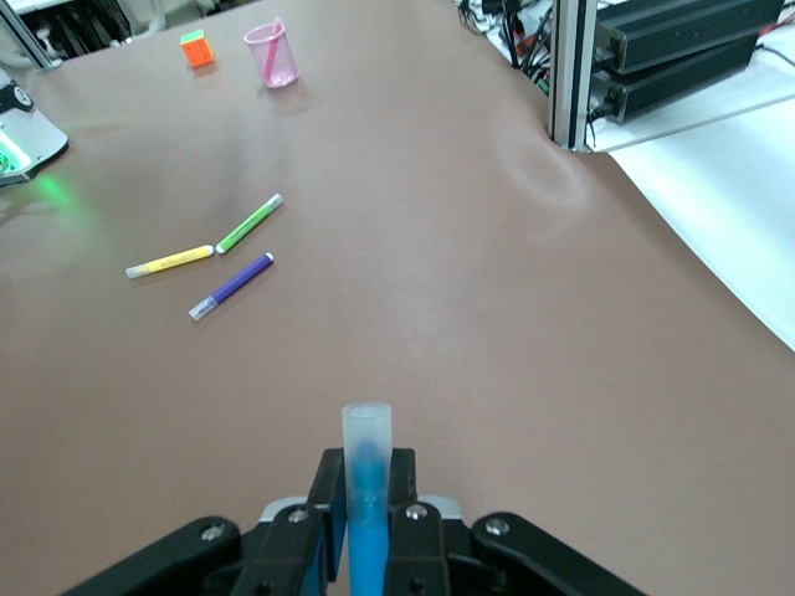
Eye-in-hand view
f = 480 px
<question>How long is the pink cup, as best you can tell? Roughly is fine.</question>
<answer>0.13 m</answer>
<question>How wide must the gripper open to fit around the pink cup? Roughly is fine.</question>
<answer>0.08 m</answer>
<question>Find the depth of the pink cup. Roughly is fine.</question>
<answer>0.98 m</answer>
<question>Work out how far the slim translucent blue plastic marker at (365, 421) is from the camera's viewpoint. Roughly is fine.</question>
<answer>0.15 m</answer>
